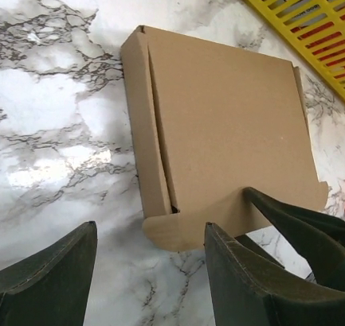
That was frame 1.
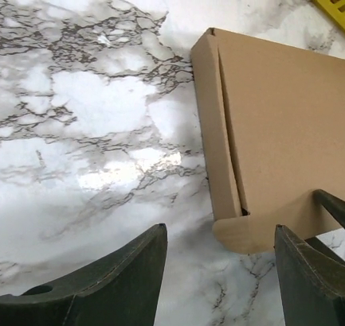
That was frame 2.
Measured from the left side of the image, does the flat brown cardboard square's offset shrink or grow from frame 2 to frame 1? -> Shrink.
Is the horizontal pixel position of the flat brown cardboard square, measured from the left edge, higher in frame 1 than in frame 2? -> No.
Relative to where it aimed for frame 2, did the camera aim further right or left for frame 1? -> Right.
